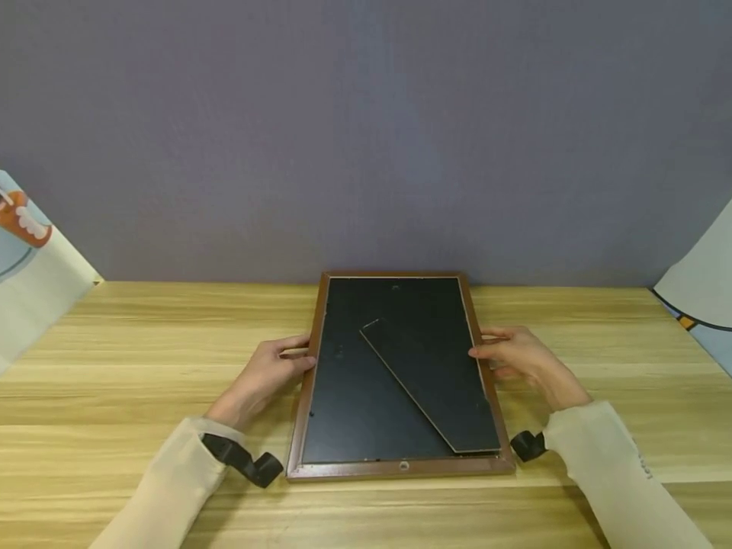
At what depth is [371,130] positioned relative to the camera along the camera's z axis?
418mm

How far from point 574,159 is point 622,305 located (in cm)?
33.7

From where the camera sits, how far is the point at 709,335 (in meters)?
0.500

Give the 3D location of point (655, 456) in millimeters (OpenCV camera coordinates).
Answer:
(333, 235, 379)

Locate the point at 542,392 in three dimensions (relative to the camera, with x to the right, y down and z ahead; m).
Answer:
(0.194, 0.145, 0.375)

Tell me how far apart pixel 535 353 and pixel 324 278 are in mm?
342

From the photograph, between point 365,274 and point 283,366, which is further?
point 365,274

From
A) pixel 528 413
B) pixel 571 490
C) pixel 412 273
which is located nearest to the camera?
pixel 571 490

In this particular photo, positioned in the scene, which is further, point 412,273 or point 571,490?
point 412,273

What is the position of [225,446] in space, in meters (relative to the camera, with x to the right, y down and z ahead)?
(-0.129, 0.177, 0.345)

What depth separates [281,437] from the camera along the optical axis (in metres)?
0.426

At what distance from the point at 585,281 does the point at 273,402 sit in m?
0.559

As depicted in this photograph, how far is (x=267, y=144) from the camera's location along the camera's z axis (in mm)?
444

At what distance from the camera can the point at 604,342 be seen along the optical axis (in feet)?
1.730

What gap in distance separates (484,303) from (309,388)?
32.2 cm

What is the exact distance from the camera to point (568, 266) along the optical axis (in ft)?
1.893

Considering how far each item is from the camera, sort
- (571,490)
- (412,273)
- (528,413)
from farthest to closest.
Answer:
(412,273) > (528,413) > (571,490)

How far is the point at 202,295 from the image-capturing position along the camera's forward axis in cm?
63.5

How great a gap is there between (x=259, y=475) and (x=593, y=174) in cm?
54.3

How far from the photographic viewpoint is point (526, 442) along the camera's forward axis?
0.357 metres

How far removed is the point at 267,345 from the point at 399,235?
24.7cm

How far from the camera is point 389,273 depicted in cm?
59.1
